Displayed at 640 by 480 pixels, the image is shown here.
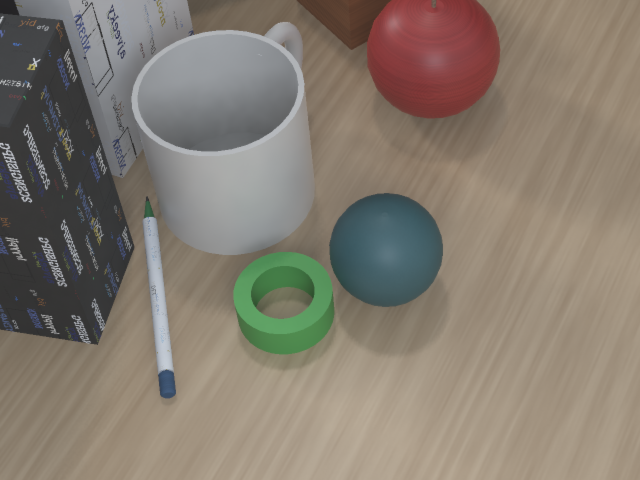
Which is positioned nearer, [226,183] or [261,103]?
[226,183]

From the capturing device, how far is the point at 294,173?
0.604 m

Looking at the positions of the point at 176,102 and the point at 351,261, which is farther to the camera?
the point at 176,102

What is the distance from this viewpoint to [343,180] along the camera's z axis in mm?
655

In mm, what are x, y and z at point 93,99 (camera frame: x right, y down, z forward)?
(-118, -73, 616)

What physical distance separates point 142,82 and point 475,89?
180mm

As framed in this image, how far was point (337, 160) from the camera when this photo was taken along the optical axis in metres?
0.664

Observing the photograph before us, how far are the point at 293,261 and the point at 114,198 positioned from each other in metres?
0.096

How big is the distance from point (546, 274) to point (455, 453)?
0.113 metres

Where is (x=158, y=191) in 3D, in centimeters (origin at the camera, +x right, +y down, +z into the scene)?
(-8.4, -2.5, 61.7)

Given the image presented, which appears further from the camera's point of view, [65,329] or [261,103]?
[261,103]

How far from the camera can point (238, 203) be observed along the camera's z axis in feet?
1.951

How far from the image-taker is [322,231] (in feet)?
2.081

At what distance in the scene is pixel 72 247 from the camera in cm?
54.9

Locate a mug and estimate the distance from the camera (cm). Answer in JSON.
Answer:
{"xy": [226, 113], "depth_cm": 66.2}

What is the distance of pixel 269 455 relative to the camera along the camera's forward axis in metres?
0.557

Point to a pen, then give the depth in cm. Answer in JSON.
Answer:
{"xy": [158, 304], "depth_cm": 60.3}

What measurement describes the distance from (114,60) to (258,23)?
0.143 m

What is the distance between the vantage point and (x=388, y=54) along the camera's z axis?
2.087 ft
